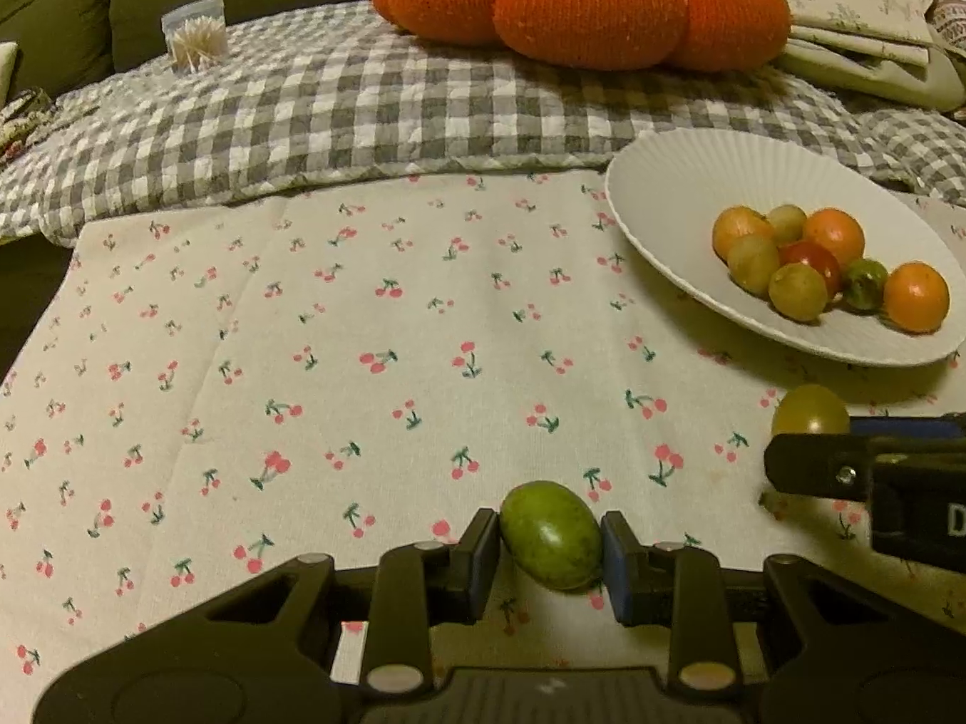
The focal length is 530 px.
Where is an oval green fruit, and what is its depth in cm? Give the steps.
Position in the image: (552, 543)
Endpoints: (551, 481), (551, 590)
Apparent span = 590 − 481 = 109 px
True span ≈ 3.1 cm
Distance = focal length × true span / apparent span = 530 × 3.1 / 109 = 15.1 cm
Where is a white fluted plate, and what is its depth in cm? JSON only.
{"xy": [672, 162], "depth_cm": 28.7}
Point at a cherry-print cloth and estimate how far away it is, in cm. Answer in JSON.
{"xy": [344, 361], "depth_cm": 22.0}
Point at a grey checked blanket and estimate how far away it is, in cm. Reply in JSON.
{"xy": [344, 105], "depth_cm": 29.8}
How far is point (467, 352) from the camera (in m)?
0.221
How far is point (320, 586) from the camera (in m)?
0.083
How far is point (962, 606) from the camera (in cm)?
15.0
